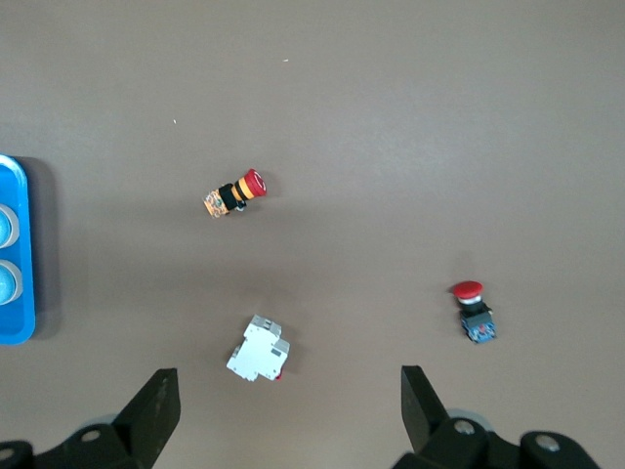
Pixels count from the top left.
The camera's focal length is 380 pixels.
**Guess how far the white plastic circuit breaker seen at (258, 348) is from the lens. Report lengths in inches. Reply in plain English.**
The white plastic circuit breaker seen at (258, 348) is at a depth of 20.1 inches.

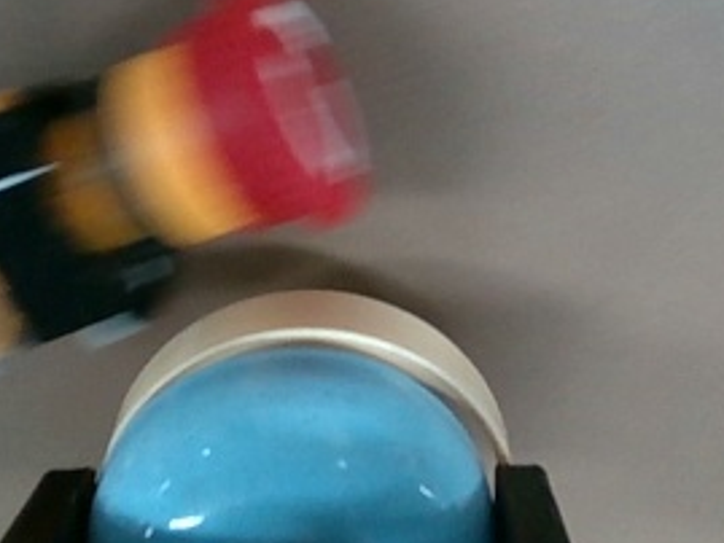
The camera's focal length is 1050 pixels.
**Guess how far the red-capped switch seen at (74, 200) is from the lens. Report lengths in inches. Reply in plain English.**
The red-capped switch seen at (74, 200) is at a depth of 5.7 inches.

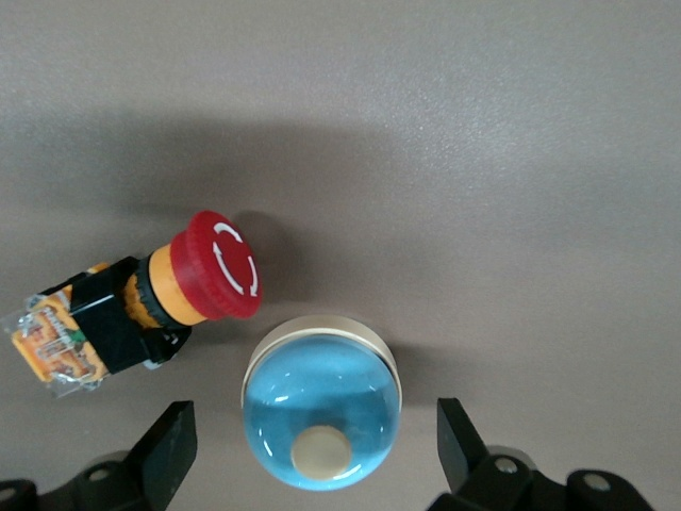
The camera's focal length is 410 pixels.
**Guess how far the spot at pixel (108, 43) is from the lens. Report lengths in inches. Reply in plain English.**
The spot at pixel (108, 43) is at a depth of 5.4 inches.

